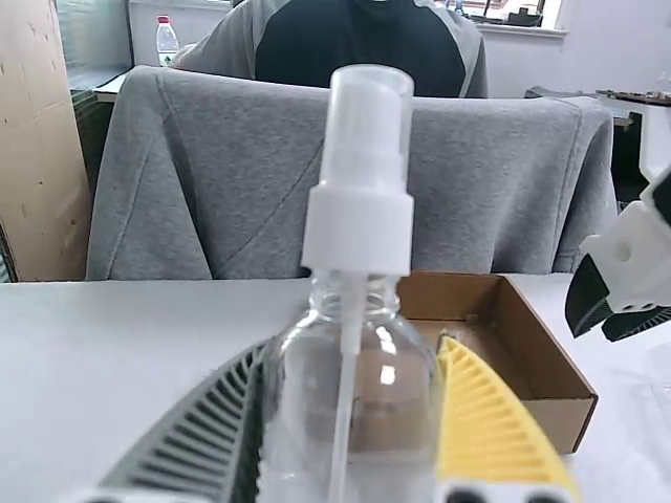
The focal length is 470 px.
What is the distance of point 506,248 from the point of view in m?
0.532

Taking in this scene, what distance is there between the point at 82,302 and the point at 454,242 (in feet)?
1.247

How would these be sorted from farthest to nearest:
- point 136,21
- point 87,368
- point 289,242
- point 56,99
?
point 136,21
point 56,99
point 289,242
point 87,368

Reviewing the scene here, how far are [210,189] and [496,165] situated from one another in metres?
0.280

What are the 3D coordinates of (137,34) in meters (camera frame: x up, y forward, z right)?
(0.902, 1.961, -0.822)

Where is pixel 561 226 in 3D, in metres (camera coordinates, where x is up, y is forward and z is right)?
(0.028, 0.510, 0.241)

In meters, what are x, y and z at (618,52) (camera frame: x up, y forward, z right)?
(1.001, 2.372, 1.407)

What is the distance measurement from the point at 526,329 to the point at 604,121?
224mm

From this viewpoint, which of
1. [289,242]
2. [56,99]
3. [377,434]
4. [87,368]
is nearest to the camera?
[377,434]

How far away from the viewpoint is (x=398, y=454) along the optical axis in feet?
0.399

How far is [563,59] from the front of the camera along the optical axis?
7.821 ft

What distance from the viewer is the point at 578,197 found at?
494 mm

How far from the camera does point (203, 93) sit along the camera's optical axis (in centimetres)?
40.1

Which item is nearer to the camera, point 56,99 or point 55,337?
point 55,337

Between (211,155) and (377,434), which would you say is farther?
(211,155)

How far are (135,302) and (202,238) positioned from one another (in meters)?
0.088

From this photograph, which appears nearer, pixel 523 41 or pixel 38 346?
pixel 38 346

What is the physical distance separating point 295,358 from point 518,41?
2.629 m

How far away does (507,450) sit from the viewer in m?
0.105

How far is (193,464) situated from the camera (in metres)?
0.103

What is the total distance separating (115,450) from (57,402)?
0.068m

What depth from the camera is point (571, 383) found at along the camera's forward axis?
309mm

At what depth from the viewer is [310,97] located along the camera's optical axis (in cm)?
40.7
